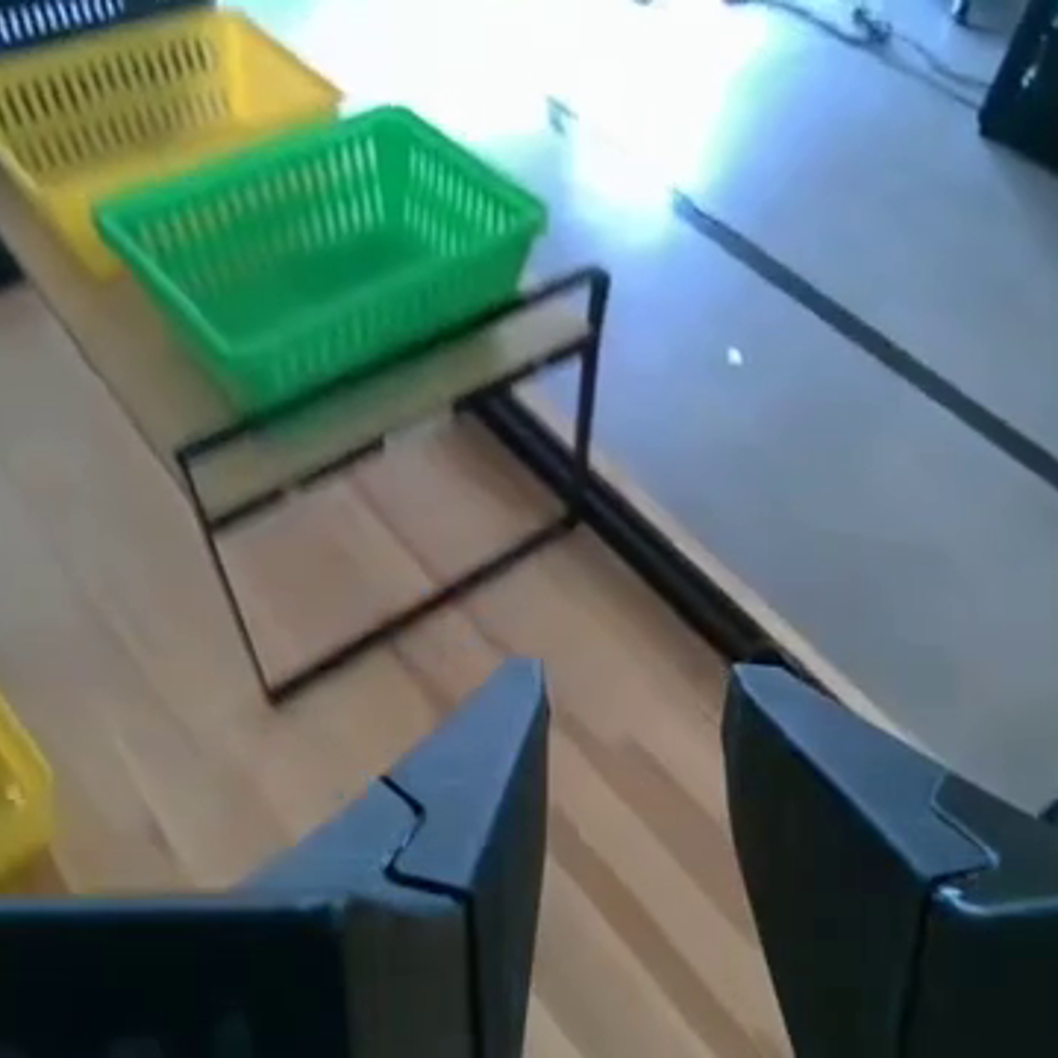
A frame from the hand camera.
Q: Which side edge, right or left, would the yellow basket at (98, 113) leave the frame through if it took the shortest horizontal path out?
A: Left.
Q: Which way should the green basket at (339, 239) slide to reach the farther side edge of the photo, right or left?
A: Right.
